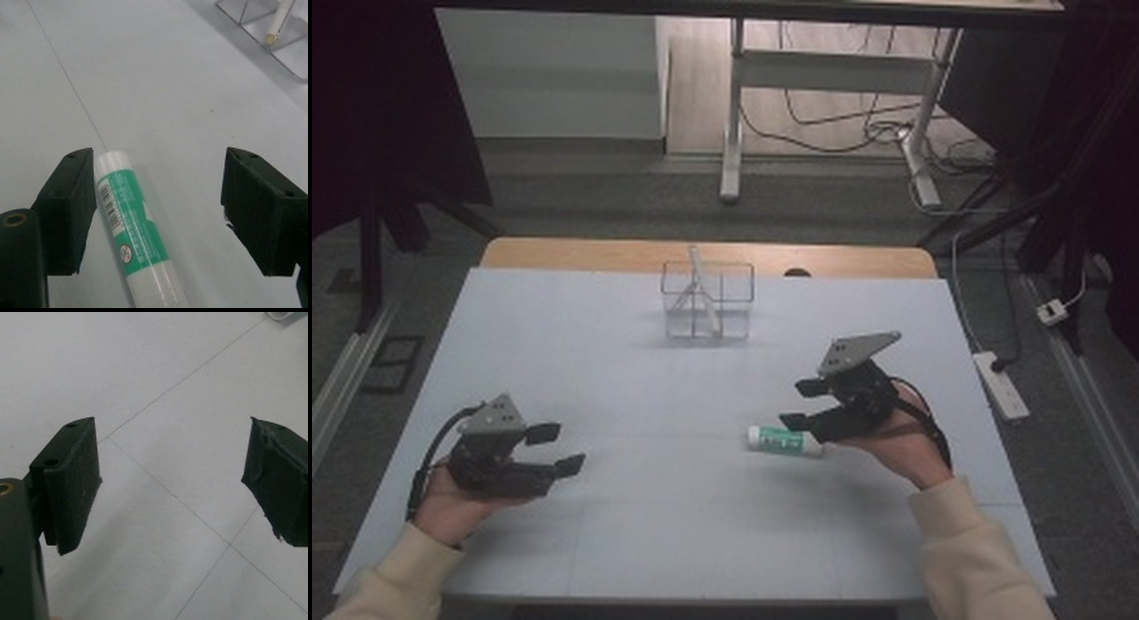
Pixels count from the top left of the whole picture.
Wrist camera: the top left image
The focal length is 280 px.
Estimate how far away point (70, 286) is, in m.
0.161
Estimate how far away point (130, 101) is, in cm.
22.3
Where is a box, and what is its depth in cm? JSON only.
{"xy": [306, 39], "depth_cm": 20.8}
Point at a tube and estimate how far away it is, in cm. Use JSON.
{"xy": [134, 226], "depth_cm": 15.1}
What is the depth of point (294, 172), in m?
0.191
